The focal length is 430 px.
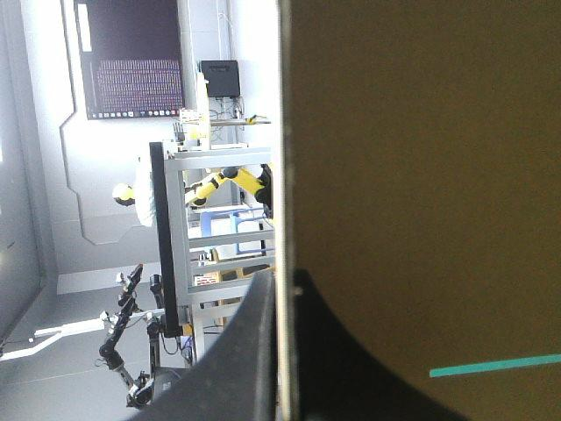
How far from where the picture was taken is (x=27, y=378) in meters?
4.211

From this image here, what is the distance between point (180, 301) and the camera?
1.838 m

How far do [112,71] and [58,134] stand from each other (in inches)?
40.71

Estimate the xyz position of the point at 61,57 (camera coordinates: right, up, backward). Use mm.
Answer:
(-2612, 1596, -5309)

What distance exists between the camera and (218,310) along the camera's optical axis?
2010 mm

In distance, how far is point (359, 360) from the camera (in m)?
0.075

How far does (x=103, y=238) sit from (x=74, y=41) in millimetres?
2490

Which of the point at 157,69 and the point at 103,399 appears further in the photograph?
the point at 157,69

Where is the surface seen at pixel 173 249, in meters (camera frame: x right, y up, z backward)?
(-0.426, -0.250, -1.789)

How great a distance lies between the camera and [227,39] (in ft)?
19.006

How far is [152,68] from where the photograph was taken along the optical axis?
5.622 m

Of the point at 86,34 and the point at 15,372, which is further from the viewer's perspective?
the point at 86,34

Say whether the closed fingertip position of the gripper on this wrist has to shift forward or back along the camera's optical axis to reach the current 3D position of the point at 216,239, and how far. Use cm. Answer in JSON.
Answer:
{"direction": "forward", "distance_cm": 235.9}

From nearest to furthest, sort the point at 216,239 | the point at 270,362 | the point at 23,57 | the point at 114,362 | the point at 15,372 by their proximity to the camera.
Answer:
the point at 270,362 → the point at 114,362 → the point at 216,239 → the point at 15,372 → the point at 23,57

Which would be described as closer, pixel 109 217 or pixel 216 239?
pixel 216 239

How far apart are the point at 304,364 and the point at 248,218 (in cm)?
500.5

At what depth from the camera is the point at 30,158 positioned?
5328 mm

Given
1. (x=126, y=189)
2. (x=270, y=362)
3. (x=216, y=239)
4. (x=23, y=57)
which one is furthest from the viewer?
(x=23, y=57)

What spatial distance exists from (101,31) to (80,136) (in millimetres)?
1326

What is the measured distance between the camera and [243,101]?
576.8cm

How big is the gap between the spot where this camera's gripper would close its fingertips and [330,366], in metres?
0.048

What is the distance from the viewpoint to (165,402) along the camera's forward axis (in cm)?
6.3

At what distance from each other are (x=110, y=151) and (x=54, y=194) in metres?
0.869

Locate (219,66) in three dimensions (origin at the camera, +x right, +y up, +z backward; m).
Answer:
(-0.759, 1.616, -5.715)

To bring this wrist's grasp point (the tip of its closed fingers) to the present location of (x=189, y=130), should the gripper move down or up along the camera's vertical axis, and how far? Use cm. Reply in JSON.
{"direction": "up", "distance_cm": 58.1}

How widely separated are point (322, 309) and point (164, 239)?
1.750 metres

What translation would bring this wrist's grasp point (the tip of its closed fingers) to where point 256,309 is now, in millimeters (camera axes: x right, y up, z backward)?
(-6, 5, 26)
